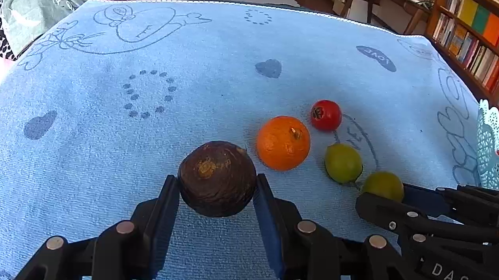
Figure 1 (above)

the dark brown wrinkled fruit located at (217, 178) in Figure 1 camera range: 111 mm
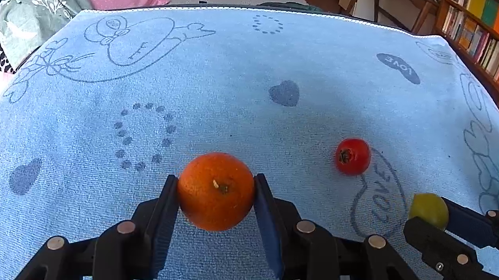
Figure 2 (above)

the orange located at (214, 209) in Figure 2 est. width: 36 mm
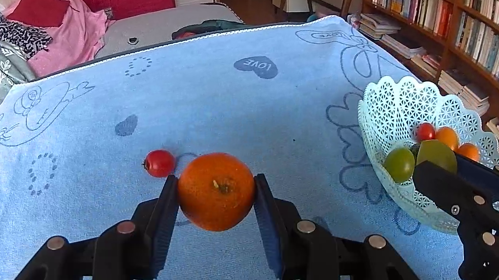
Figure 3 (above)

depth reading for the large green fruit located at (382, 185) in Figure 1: 133 mm
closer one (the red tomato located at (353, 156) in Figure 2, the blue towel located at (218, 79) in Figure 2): the red tomato
